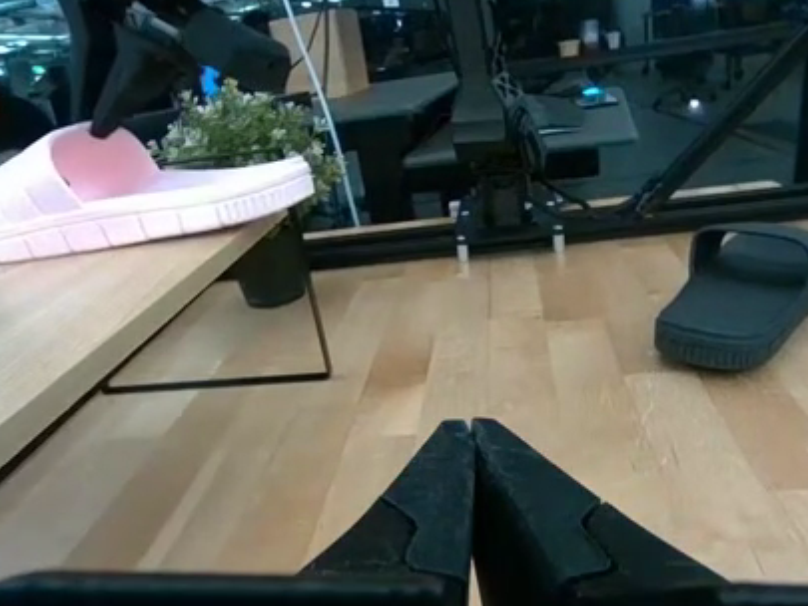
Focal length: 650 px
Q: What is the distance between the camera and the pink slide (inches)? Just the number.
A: 15
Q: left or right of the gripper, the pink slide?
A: left
